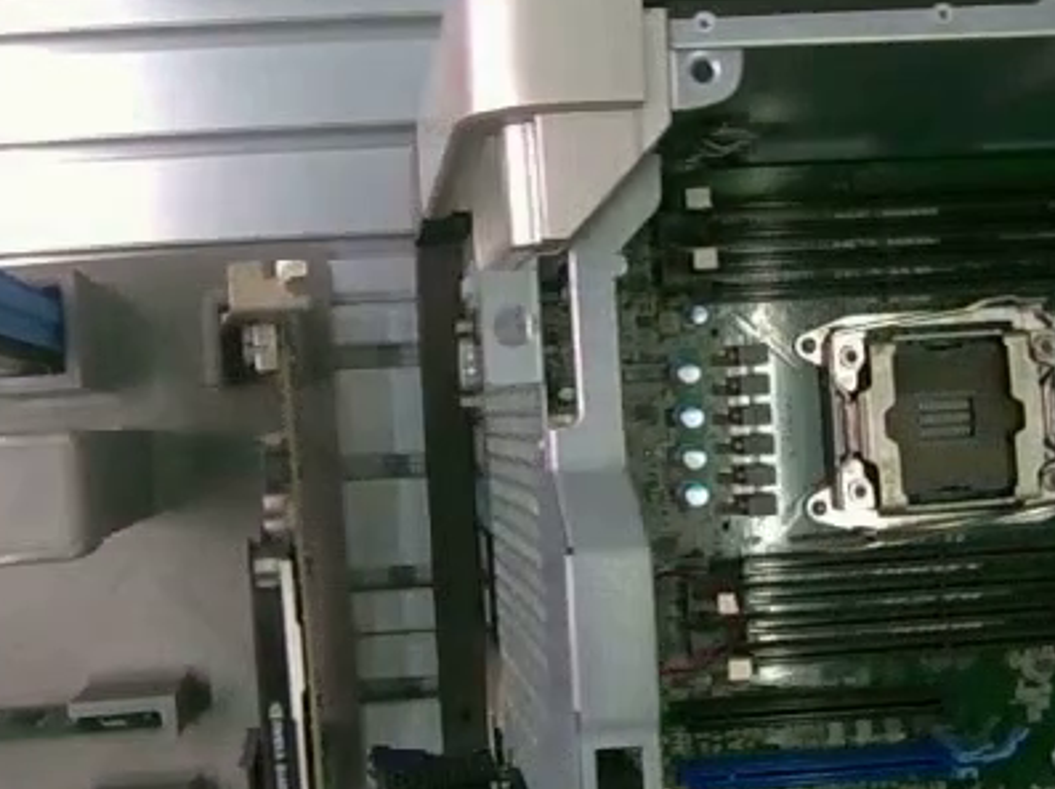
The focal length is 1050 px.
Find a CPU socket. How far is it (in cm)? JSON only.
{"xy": [947, 399], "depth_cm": 36.0}
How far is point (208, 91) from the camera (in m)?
0.378
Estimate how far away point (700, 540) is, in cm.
35.9
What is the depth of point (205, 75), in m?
0.379
